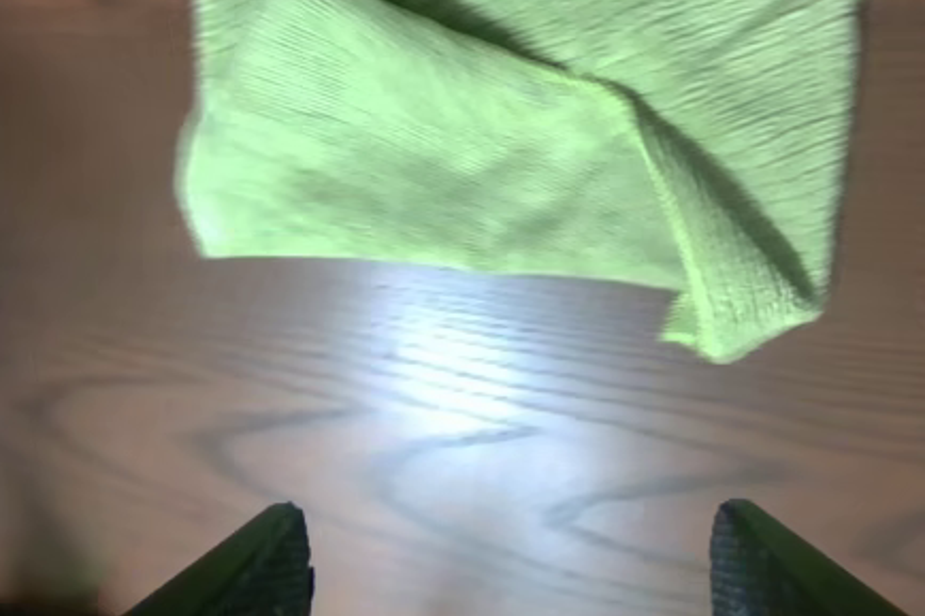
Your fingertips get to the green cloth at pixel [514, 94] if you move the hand 4 millimetres right, 36 millimetres up and 182 millimetres forward.
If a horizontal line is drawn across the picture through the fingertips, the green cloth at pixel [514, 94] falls above it.
